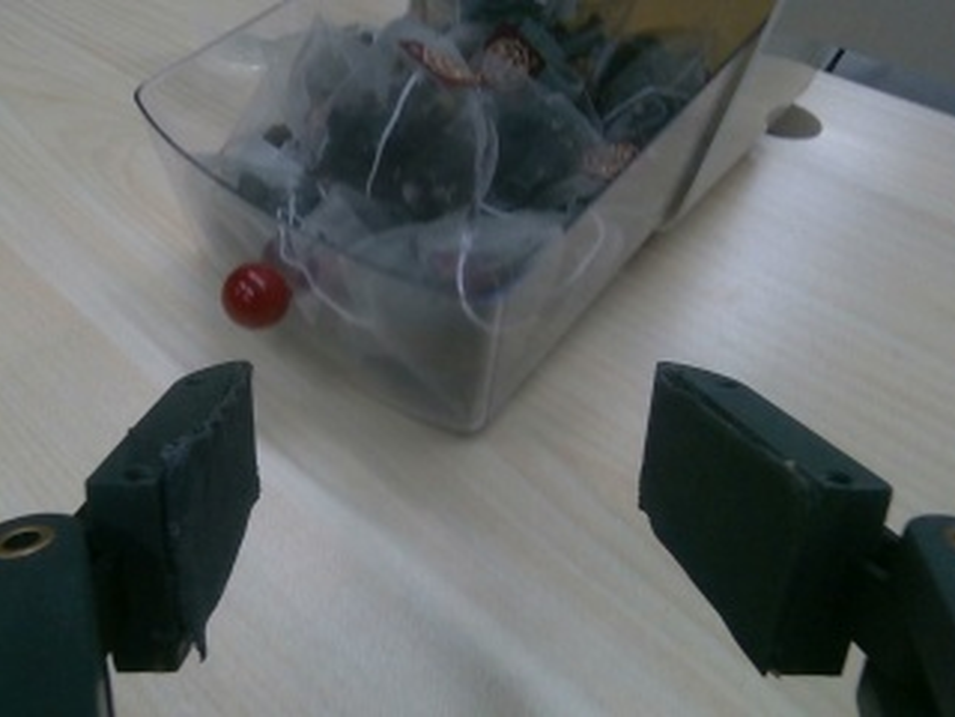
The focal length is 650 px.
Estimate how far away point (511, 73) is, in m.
0.199
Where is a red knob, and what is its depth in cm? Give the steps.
Location: (255, 294)
Edge pixels: (222, 294), (290, 294)
Span in pixels = 290 - 222 = 68 px
Actual span ≈ 1.7 cm
Depth = focal length × actual span / span in pixels = 650 × 1.7 / 68 = 16.2 cm
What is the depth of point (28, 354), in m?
0.191
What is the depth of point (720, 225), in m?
0.261
